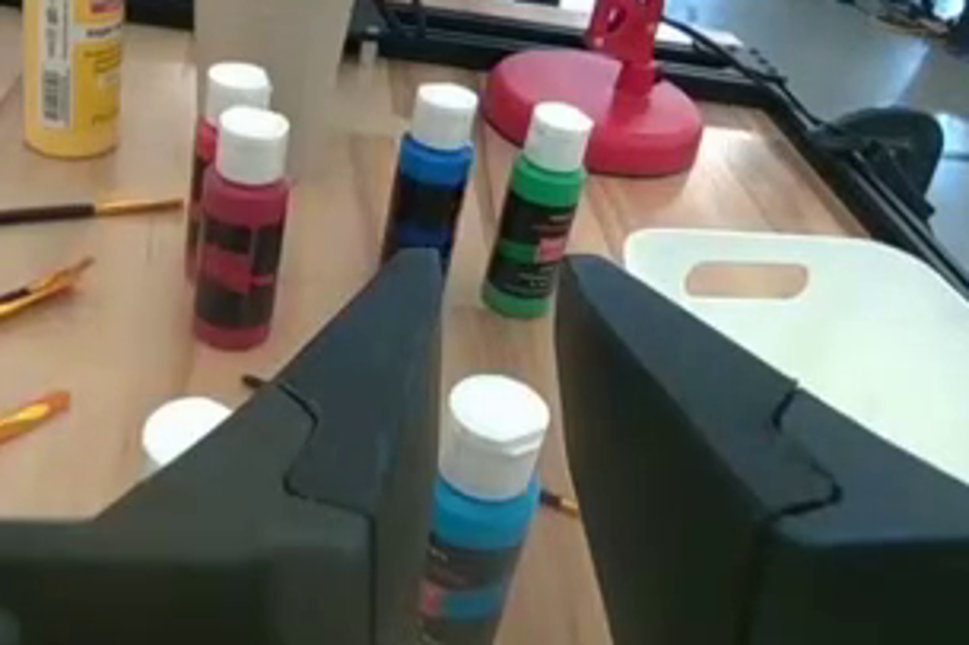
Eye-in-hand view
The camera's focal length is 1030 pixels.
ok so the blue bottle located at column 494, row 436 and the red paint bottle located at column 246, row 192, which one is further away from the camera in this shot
red paint bottle
